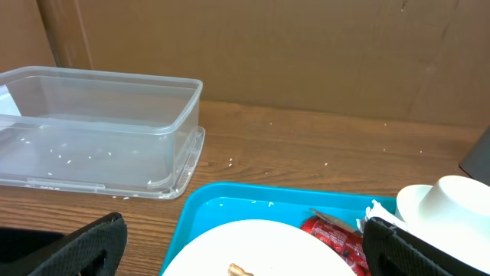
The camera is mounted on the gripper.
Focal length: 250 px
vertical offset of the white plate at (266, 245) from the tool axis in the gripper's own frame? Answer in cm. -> 14.4 centimeters down.
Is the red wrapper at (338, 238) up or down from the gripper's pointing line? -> Down.
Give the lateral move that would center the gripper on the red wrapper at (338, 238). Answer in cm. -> 10.3 centimeters to the right.
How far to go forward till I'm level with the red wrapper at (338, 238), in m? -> Around 0.129 meters.
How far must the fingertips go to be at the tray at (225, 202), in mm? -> Around 241 millimeters.
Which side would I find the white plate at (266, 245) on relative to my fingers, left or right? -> Right.
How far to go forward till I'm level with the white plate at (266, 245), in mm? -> Around 114 millimeters.
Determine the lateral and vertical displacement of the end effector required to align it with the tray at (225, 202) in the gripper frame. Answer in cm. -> 2.6 centimeters to the left and 14.8 centimeters down.
